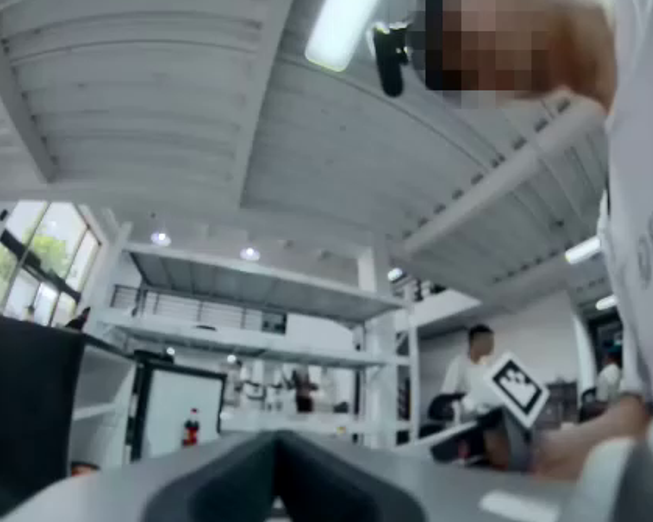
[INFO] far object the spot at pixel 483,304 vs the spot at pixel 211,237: spot at pixel 211,237
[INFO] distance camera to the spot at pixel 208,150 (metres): 1.7
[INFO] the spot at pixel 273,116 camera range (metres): 1.5
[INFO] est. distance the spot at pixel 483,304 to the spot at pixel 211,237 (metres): 5.1
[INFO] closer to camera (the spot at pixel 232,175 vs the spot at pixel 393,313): spot at pixel 232,175
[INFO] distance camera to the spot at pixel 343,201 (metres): 2.3
